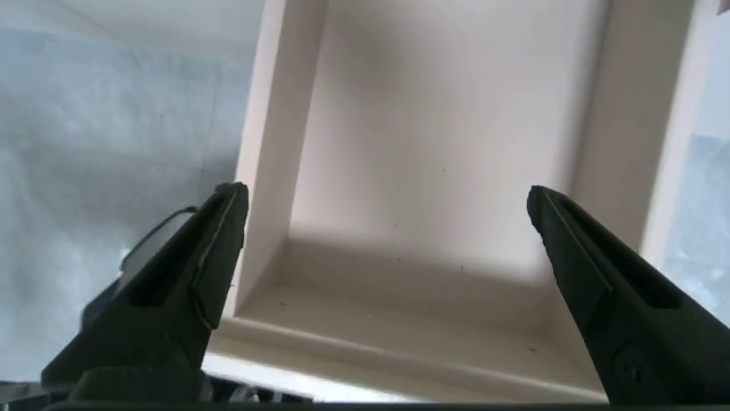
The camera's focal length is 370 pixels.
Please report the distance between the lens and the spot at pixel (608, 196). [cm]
Around 35.1 cm.
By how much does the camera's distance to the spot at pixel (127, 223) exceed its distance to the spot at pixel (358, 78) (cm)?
By about 42.2 cm.
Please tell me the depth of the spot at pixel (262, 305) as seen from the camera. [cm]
Approximately 37.3 cm.
